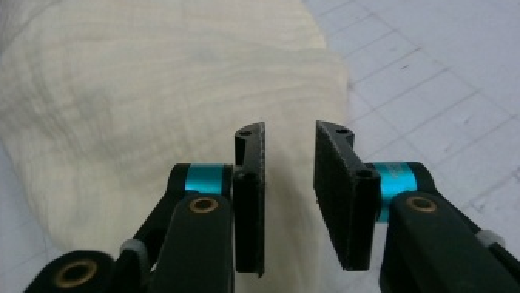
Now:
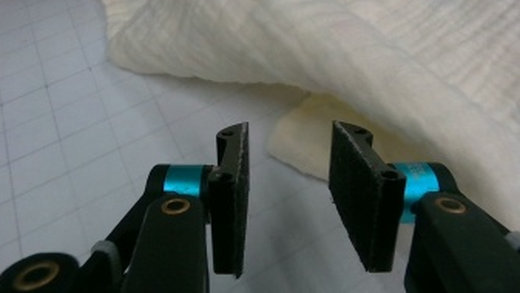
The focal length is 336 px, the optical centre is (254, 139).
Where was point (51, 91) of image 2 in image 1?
hidden
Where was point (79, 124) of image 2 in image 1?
hidden
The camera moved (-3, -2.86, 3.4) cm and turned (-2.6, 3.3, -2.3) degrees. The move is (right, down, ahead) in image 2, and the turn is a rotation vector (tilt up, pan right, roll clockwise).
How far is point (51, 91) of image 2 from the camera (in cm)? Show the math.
Match in image 1: hidden, so can't triangulate
Estimated depth ≈ 17.1 cm
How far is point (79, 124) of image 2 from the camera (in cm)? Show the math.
Match in image 1: hidden, so can't triangulate
Estimated depth ≈ 15.9 cm
